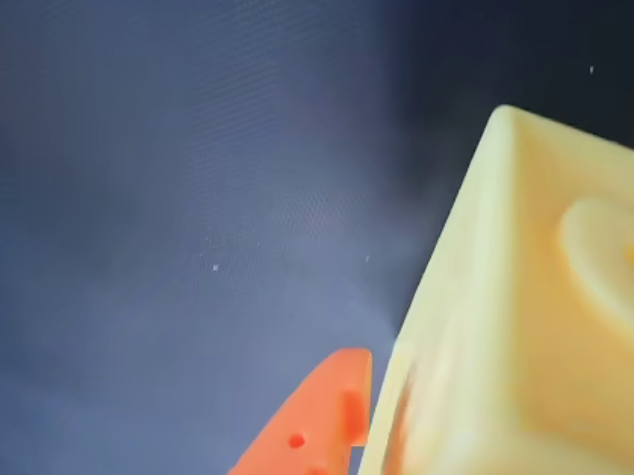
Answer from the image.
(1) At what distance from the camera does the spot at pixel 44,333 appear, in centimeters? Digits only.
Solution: 20
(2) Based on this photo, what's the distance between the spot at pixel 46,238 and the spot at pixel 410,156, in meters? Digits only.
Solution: 0.12
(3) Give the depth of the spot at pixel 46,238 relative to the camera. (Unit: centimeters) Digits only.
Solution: 18
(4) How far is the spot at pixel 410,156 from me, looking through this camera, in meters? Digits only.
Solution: 0.13
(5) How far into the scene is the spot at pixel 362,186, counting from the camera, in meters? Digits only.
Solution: 0.14
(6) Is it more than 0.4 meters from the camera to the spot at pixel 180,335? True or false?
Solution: False
